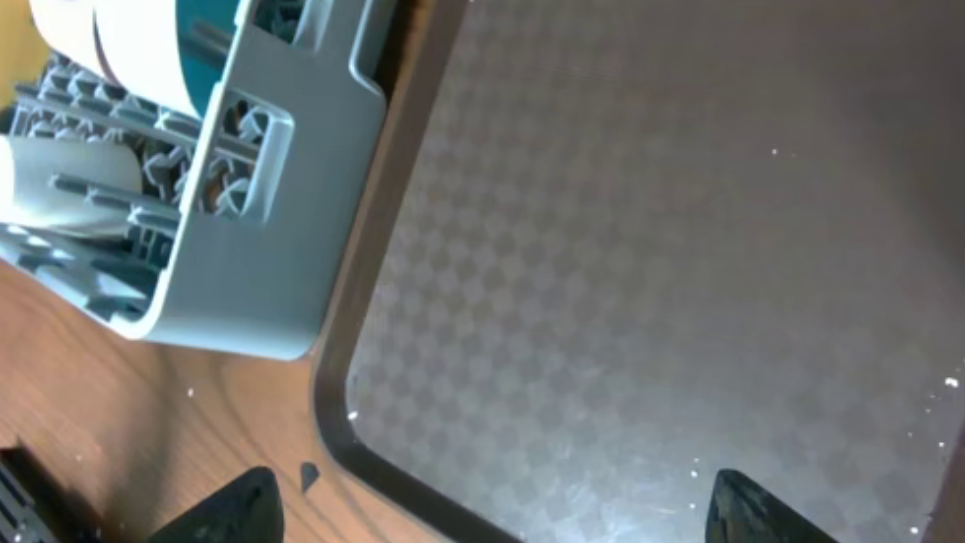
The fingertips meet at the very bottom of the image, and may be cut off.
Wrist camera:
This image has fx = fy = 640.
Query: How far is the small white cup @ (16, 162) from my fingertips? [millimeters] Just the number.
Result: 449
